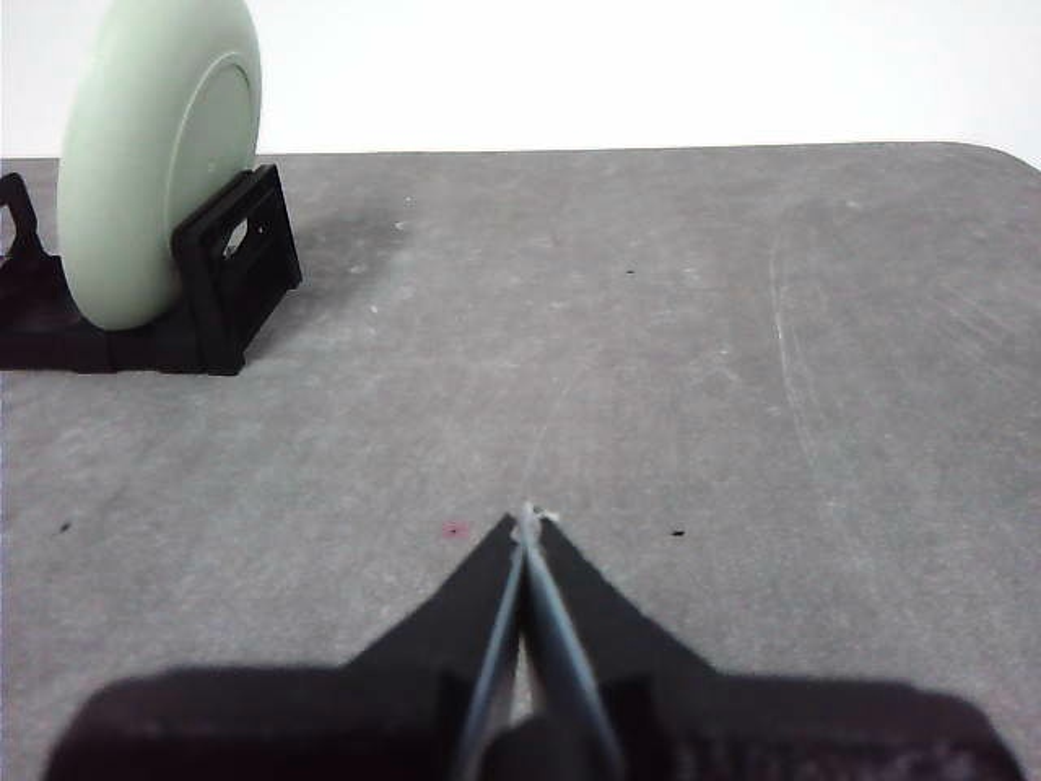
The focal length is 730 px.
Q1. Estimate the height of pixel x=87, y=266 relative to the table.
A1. 7.6cm.

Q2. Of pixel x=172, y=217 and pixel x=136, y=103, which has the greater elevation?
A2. Pixel x=136, y=103.

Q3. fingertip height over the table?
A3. 11.4cm.

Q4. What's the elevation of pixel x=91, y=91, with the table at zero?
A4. 14.8cm.

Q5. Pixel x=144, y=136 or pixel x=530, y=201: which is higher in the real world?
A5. Pixel x=144, y=136.

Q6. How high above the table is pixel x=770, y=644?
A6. 0.0cm.

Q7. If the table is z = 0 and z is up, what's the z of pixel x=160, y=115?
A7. 13.3cm.

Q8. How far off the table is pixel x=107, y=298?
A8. 5.5cm.

